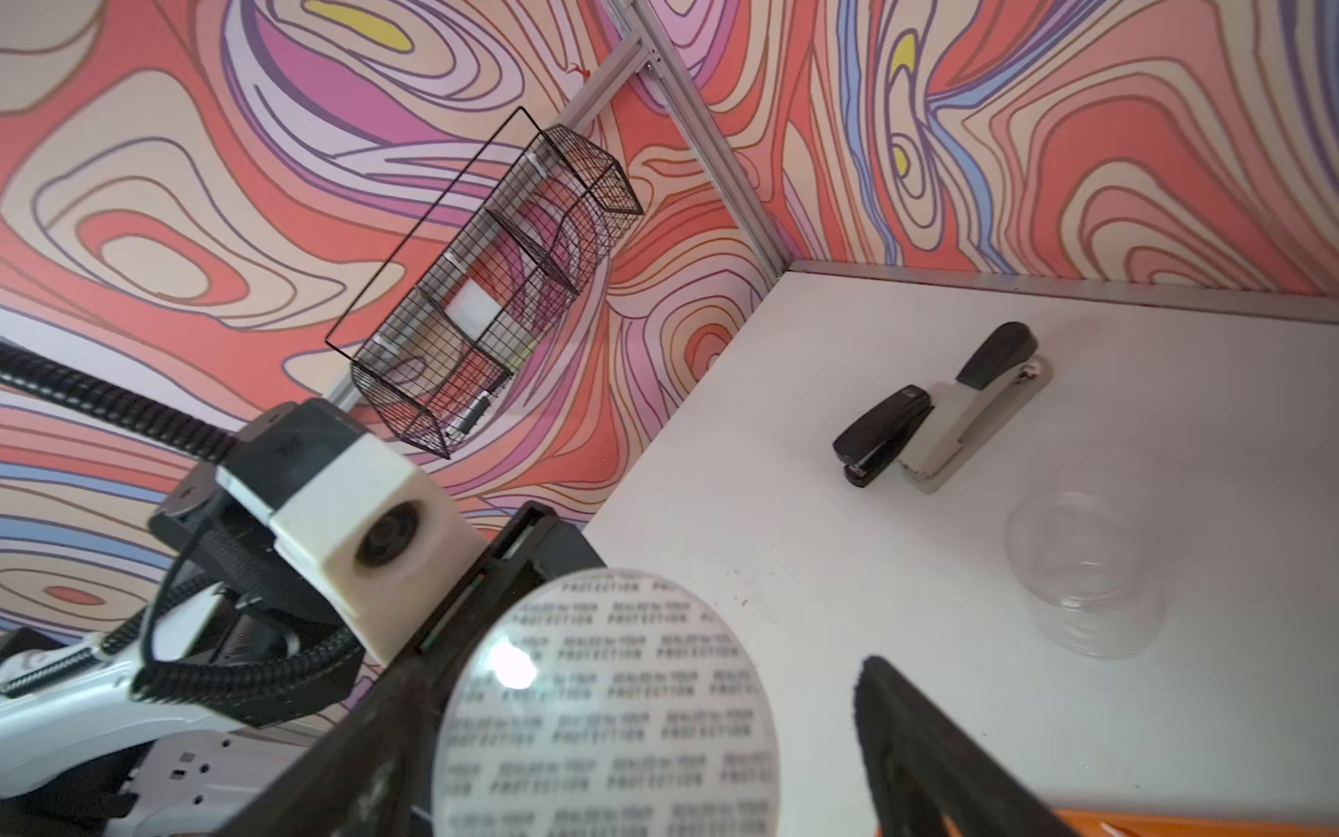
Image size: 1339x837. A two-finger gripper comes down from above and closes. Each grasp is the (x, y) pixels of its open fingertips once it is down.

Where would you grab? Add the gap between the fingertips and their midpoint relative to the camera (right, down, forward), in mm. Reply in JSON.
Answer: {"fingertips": [[930, 393], [1017, 420]], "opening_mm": 78, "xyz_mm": [295, -10, 427]}

